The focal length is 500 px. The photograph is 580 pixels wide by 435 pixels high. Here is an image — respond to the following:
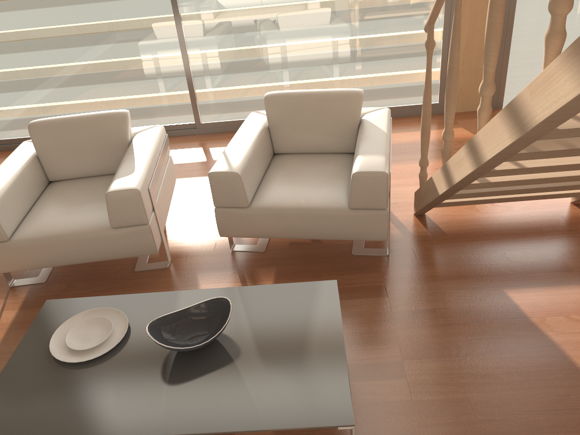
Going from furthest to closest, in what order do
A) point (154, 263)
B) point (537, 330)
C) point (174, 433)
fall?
point (154, 263), point (537, 330), point (174, 433)

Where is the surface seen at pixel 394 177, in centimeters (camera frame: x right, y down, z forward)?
(73, -28, 349)

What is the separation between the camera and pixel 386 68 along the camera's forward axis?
4.22 m

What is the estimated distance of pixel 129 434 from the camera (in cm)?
156

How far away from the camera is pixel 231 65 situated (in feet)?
13.8

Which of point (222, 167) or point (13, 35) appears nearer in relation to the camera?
point (222, 167)

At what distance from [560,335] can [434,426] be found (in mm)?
743

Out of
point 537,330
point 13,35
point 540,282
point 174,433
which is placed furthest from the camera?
point 13,35

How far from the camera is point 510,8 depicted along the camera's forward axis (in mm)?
3965

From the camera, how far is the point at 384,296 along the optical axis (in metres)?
2.44

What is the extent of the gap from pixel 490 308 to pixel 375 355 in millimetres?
610

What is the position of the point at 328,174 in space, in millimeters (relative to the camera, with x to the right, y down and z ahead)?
(208, -236, 2730)

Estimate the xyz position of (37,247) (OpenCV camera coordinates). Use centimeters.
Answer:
(-126, 15, 251)

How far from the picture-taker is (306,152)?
118 inches

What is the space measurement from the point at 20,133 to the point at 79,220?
100 inches

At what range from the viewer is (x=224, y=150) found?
2690 mm

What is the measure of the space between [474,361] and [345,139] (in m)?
1.41

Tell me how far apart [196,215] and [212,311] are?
1.44m

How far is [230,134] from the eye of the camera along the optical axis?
14.6 feet

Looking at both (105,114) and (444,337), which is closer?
(444,337)

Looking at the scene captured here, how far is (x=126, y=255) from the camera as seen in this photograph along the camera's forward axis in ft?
8.46

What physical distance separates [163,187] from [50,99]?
2181 millimetres

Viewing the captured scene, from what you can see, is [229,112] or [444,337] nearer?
[444,337]
